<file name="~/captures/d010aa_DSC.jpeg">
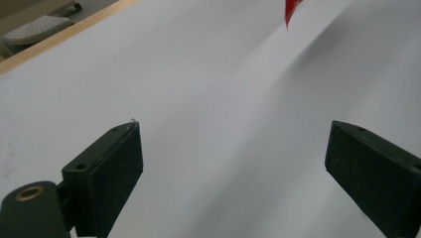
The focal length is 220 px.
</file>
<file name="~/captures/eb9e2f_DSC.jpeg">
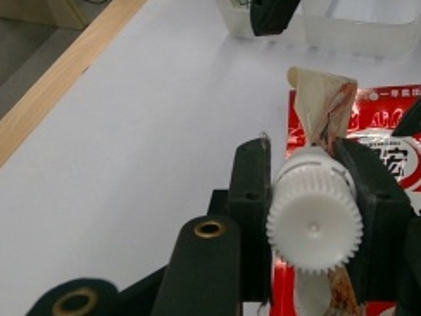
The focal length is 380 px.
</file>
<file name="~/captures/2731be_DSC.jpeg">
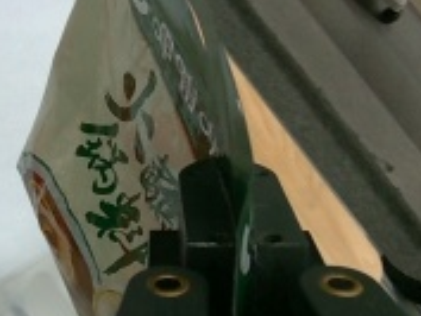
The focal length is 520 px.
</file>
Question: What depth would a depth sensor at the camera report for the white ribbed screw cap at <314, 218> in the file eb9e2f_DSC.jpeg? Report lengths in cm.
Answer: 7 cm

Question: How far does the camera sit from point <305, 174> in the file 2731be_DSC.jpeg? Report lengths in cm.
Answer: 50 cm

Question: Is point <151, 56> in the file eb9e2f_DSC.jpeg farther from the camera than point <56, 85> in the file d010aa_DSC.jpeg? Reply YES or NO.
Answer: YES

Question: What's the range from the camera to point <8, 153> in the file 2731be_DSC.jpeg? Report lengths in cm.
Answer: 34 cm

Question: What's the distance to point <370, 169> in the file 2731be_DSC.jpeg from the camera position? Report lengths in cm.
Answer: 145 cm

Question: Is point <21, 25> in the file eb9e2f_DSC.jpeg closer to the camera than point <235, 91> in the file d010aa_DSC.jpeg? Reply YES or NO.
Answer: NO

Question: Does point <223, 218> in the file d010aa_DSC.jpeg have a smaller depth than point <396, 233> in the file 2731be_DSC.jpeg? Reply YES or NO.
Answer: YES

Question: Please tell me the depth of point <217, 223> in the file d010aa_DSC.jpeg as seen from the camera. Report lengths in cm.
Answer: 15 cm

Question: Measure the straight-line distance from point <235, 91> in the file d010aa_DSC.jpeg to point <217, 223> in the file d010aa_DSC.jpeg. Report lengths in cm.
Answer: 13 cm

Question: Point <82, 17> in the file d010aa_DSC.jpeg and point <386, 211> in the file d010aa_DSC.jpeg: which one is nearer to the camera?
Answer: Point <386, 211> in the file d010aa_DSC.jpeg

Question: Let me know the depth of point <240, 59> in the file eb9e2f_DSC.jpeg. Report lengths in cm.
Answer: 42 cm

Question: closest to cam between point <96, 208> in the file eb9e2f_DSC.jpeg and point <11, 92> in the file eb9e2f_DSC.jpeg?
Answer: Point <96, 208> in the file eb9e2f_DSC.jpeg

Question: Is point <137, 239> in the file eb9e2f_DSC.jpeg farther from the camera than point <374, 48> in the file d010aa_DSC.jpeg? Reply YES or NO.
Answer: YES

